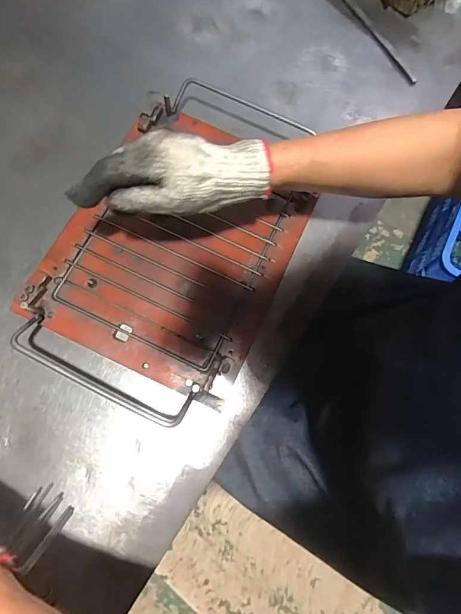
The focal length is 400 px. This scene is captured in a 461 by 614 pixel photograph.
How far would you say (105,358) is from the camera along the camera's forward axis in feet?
1.38

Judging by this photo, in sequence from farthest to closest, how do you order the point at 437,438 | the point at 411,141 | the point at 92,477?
the point at 92,477 → the point at 411,141 → the point at 437,438

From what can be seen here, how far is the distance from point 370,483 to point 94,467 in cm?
26.0

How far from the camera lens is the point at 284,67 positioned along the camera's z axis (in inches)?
20.47

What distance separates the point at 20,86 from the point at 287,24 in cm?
37.7

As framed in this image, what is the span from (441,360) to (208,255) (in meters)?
0.25

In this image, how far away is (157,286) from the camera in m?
0.43

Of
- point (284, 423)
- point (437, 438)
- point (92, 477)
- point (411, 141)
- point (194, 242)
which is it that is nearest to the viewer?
point (437, 438)

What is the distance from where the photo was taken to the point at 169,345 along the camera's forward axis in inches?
16.62

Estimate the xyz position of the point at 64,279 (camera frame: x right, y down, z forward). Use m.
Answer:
(-0.179, -0.032, 0.434)

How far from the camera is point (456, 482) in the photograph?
0.23 meters

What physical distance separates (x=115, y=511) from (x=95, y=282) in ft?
0.74

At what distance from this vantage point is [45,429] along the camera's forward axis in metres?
0.41

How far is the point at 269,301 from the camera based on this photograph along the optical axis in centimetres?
44.2

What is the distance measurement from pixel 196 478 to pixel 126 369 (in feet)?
0.42

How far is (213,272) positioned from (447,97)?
427 millimetres

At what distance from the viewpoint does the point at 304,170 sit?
343 millimetres

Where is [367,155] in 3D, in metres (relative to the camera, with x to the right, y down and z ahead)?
(0.121, -0.135, 0.337)

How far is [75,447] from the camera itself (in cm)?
40.9

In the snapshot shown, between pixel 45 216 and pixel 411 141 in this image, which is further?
pixel 45 216

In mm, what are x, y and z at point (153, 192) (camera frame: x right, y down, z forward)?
(-64, -97, 325)

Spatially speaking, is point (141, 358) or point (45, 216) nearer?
point (141, 358)

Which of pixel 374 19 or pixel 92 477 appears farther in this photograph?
pixel 374 19
